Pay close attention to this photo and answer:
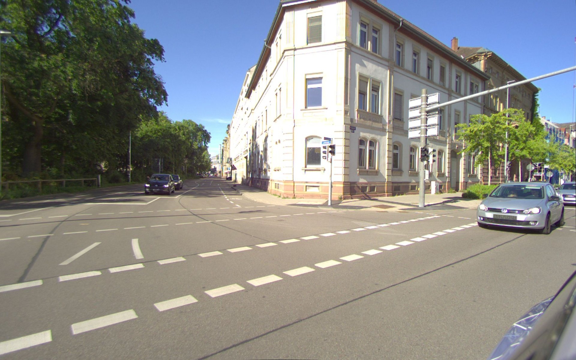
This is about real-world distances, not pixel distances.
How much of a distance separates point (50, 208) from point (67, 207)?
59 cm

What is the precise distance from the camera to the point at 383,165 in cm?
2062

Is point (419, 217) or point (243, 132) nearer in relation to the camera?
point (419, 217)

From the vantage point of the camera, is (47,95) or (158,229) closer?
(158,229)

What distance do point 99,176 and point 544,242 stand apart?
104 ft

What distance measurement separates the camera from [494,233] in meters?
8.15

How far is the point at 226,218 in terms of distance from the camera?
1020 centimetres

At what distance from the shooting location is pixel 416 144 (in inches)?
938

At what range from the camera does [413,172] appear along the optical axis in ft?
76.9

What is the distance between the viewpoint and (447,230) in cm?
865

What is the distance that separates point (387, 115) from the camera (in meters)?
20.7

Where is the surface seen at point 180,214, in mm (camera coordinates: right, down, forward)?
(-3946, 1362, 11287)

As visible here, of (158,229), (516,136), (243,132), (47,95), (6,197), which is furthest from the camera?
(243,132)

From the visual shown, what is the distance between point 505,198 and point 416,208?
6.42m

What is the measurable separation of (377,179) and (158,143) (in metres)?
35.6

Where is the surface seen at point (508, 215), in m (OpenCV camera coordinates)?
(6.56, 1.11, 8.72)

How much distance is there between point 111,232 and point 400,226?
26.6 ft

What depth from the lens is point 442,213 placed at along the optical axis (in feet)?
42.4

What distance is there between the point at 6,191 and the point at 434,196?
83.2 ft

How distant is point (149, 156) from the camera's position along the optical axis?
144 ft

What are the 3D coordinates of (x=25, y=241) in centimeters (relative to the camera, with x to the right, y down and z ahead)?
(-555, 134, 638)

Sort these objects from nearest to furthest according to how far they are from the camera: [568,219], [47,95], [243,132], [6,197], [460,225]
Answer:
[460,225], [568,219], [6,197], [47,95], [243,132]

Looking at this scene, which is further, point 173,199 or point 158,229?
point 173,199
